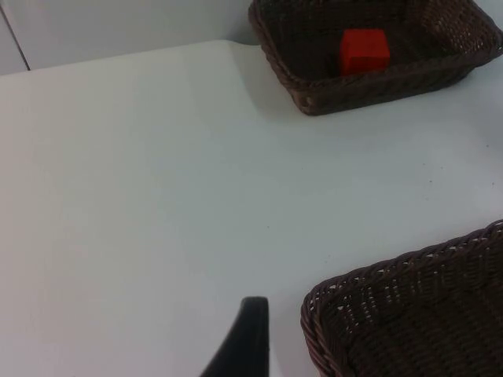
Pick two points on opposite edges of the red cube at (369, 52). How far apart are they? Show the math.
Physical size ≈ 5.9 cm
Edges: (339, 52), (389, 52)
Size in the image = 389 - 339 = 50 px
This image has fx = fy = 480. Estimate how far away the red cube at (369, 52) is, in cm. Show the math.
Distance = focal length · physical size / size in the image = 480 · 5.9 / 50 = 56.6 cm
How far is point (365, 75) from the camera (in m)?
0.549
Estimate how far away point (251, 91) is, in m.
0.638
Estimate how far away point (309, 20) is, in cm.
66.5
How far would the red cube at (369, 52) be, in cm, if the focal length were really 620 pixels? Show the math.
Distance = focal length · physical size / size in the image = 620 · 5.9 / 50 = 73.2 cm
